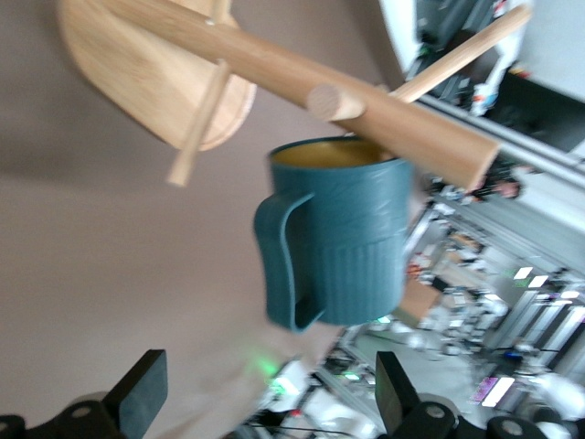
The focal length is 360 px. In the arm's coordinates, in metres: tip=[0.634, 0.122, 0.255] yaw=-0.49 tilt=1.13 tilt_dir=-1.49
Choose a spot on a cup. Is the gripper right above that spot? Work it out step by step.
Cup: pixel (330, 229)
Spot straight below the gripper: (20, 126)
Gap right in the image ≈ 0.060 m
Gap up in the image ≈ 0.025 m (as if seen from straight overhead; perspective puts the point's pixel below the landing spot)
Image right, in the arm's axes = (cos(yaw), sin(yaw)) = (cos(-0.49), sin(-0.49)) = (0.882, -0.471)
Image up, in the arm's axes = (-sin(yaw), cos(yaw)) = (0.471, 0.882)
Move = gap right × image right + gap up × image up = 0.060 × (0.882, -0.471) + 0.025 × (0.471, 0.882) = (0.065, -0.006) m
Goal = tip + move = (0.634, 0.122) + (0.065, -0.006) = (0.699, 0.116) m
Length of the move = √(0.065² + (-0.006)²) = 0.065 m
Lined up (within 0.02 m)? 0.065 ≥ 0.02, so no
